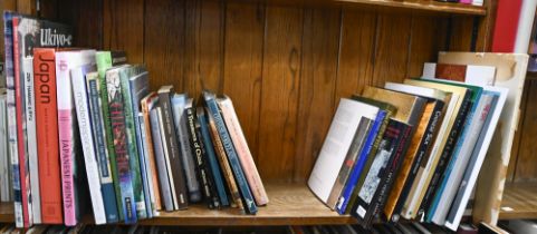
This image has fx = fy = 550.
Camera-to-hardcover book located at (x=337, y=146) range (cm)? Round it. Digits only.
111
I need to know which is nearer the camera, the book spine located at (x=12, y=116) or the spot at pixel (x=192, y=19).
book spine located at (x=12, y=116)
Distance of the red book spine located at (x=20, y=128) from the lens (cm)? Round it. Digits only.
88
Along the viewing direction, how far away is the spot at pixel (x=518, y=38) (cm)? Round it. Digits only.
109
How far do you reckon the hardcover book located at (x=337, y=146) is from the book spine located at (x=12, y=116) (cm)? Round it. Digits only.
60
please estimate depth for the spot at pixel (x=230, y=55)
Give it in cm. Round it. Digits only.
116
